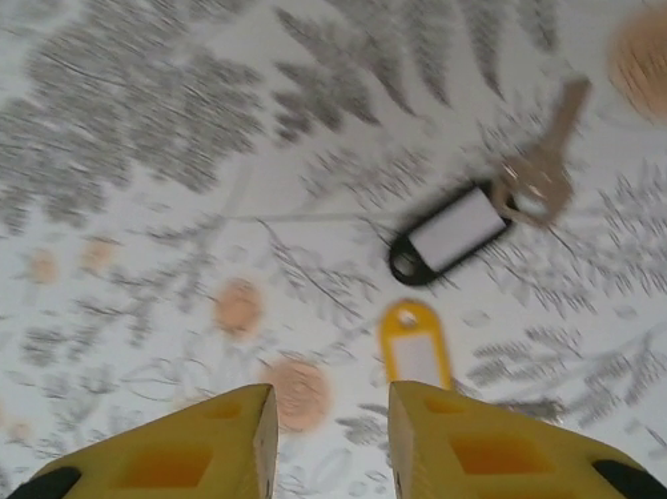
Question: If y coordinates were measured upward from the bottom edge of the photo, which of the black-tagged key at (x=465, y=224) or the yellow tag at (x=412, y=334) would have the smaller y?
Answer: the yellow tag

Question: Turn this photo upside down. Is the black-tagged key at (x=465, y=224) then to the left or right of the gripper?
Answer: left

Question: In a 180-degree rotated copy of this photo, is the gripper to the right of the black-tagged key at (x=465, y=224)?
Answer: yes

